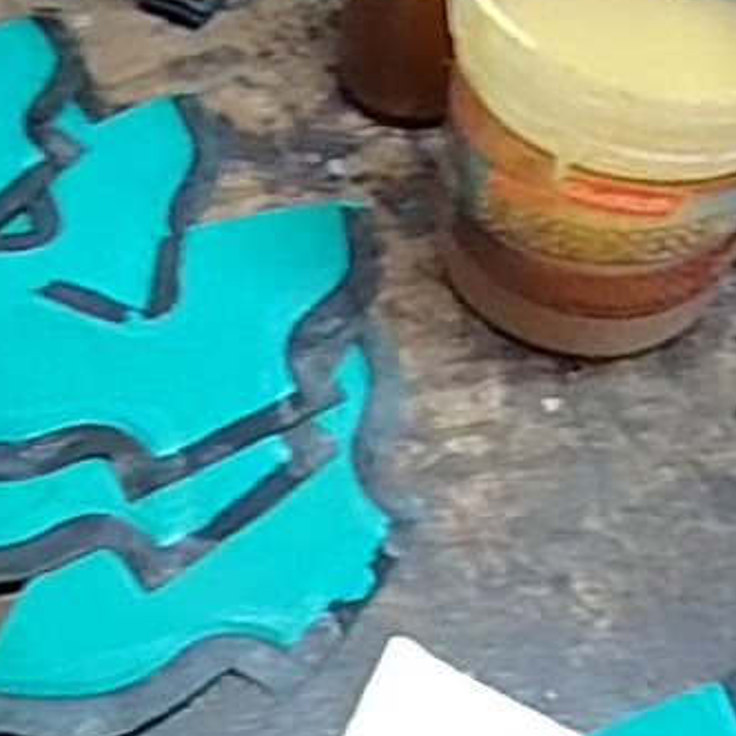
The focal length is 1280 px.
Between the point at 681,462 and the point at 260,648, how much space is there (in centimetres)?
15.9

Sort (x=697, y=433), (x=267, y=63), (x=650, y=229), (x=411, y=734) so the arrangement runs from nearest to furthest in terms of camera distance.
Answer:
1. (x=411, y=734)
2. (x=650, y=229)
3. (x=697, y=433)
4. (x=267, y=63)

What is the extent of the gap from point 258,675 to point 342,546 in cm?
4.9

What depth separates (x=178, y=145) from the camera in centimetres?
50.0

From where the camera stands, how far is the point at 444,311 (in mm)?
471

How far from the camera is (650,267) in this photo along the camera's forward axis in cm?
41.5

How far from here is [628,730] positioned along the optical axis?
36.0 cm

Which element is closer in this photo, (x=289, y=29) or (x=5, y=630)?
(x=5, y=630)

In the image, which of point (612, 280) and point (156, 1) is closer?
point (612, 280)

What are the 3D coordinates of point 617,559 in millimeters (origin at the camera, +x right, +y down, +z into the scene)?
(80, 61, 419)

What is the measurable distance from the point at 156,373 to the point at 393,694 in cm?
13.6

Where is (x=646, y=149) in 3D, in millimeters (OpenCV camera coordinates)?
(80, -63, 371)

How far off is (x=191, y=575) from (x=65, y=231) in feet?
0.481

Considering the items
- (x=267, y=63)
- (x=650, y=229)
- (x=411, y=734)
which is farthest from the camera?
(x=267, y=63)

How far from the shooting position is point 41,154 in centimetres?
48.7

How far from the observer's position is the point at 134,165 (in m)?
0.489

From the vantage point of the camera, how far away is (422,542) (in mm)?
416

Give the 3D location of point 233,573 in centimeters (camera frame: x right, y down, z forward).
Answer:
(-4.1, 6.3, 39.6)

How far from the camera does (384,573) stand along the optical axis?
40.7 centimetres

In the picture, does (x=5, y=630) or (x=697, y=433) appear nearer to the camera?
(x=5, y=630)

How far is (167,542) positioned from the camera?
399mm

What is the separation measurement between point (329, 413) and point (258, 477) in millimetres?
36

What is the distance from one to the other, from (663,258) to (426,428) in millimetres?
98
